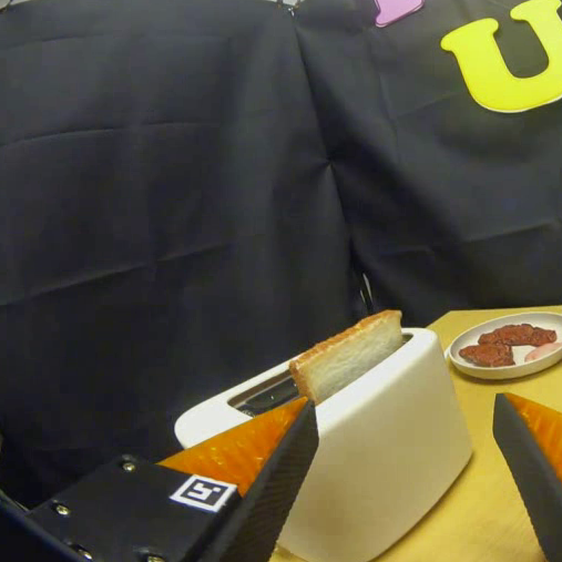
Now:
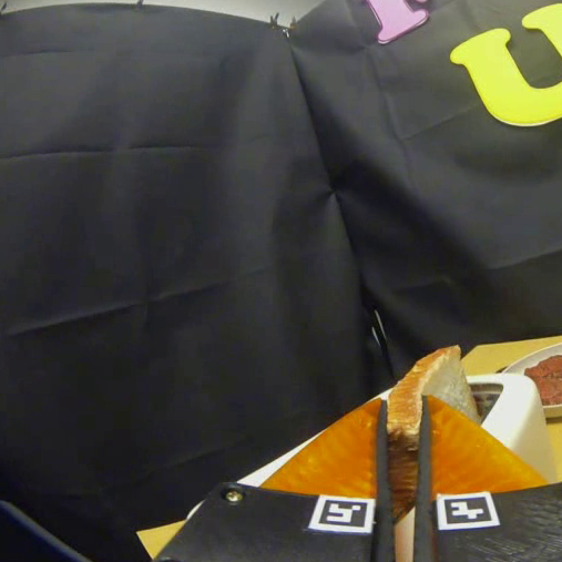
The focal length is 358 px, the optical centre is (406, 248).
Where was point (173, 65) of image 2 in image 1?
[182, 48]
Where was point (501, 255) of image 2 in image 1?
[475, 229]
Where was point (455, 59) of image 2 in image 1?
[444, 45]
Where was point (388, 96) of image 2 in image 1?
[383, 78]
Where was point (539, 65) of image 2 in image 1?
[522, 56]
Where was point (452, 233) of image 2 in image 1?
[432, 207]
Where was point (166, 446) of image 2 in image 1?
[167, 391]
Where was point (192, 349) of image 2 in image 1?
[195, 304]
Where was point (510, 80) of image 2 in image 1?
[494, 68]
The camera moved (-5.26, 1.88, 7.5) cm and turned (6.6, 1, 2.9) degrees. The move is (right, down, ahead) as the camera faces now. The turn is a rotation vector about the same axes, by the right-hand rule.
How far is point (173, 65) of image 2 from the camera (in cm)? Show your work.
Same point in image 1: (182, 48)
Lens distortion: too large to triangulate
Depth by eye ~ 57.3 cm
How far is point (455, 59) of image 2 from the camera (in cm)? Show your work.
Same point in image 1: (444, 45)
Lens distortion: too large to triangulate
Depth by eye ~ 66.9 cm
